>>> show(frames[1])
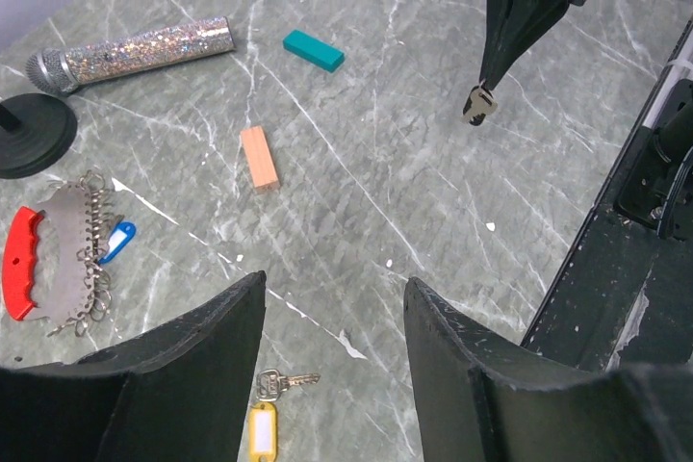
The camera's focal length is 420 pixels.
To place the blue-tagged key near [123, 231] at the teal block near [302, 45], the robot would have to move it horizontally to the right in the image.
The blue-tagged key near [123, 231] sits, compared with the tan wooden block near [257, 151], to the left in the photo.
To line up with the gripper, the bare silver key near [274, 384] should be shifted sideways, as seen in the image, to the right.
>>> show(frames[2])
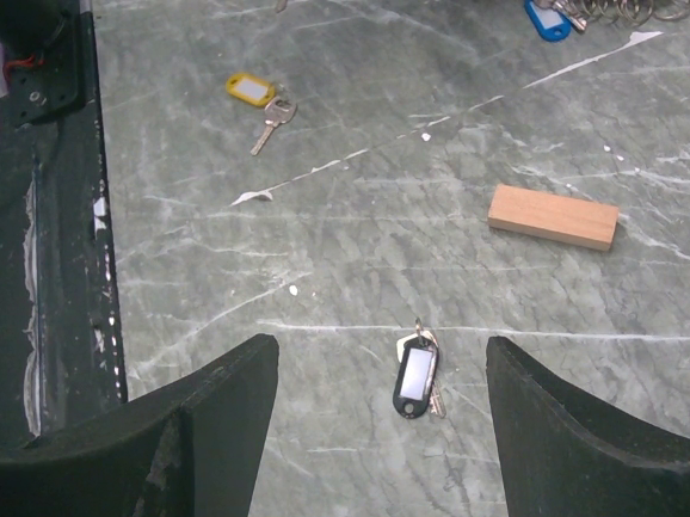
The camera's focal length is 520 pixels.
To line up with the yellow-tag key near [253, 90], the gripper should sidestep left.
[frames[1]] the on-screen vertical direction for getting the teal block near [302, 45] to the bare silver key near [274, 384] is down
